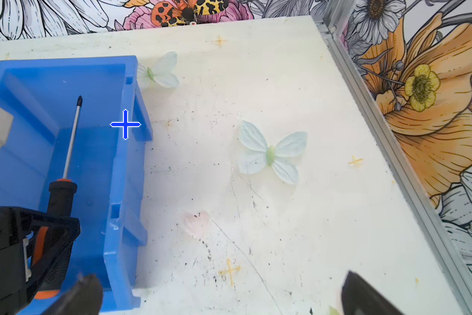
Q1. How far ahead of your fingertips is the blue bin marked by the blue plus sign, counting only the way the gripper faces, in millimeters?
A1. About 167 mm along the axis.

